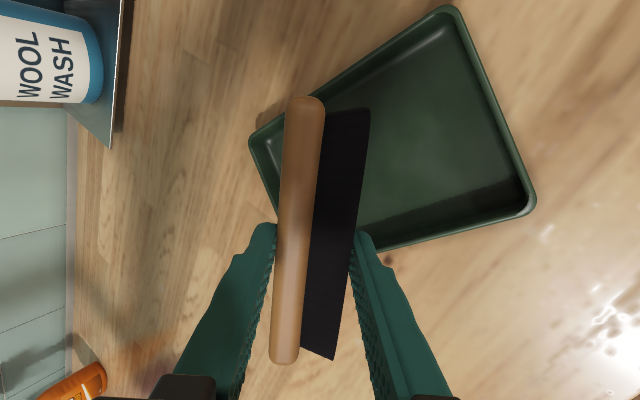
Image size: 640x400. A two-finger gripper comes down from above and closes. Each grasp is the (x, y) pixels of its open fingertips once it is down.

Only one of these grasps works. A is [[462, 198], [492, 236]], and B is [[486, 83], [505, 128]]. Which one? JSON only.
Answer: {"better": "A", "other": "too_narrow"}

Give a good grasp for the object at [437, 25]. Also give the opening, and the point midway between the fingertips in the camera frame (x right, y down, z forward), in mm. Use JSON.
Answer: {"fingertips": [[470, 117], [523, 93]], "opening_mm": 27, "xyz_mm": [98, -52, 169]}

